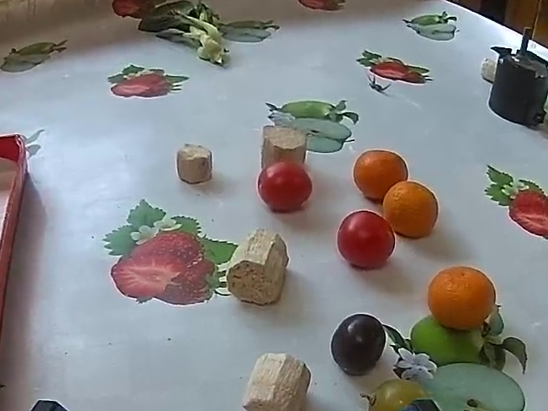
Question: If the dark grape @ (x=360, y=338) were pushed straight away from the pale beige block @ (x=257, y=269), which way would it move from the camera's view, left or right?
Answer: right

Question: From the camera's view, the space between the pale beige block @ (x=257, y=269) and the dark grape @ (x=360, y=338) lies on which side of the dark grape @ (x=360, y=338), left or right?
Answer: left

